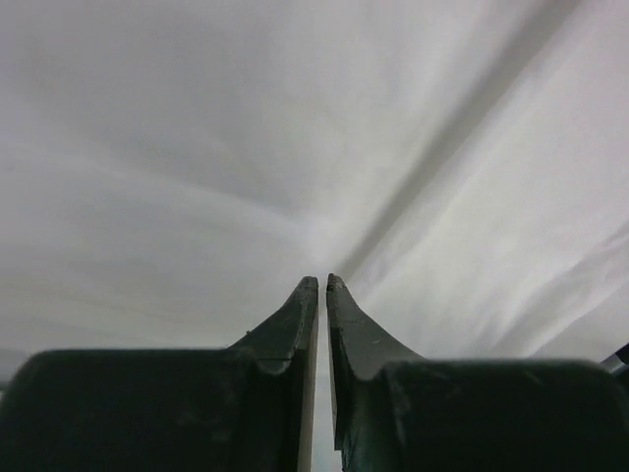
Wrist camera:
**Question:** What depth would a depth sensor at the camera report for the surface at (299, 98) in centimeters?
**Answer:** 13.4

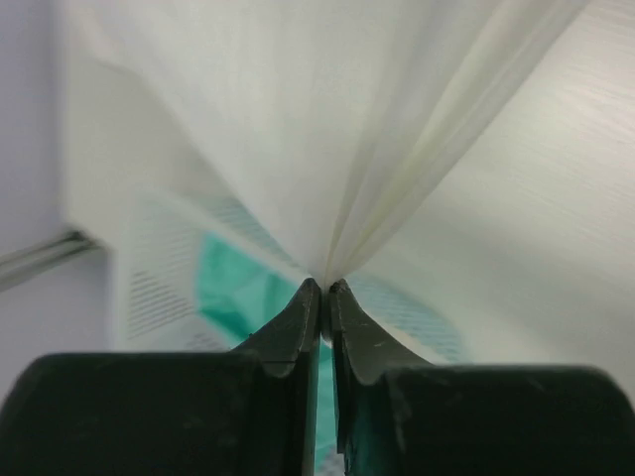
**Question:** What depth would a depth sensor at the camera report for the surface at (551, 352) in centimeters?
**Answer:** 32.5

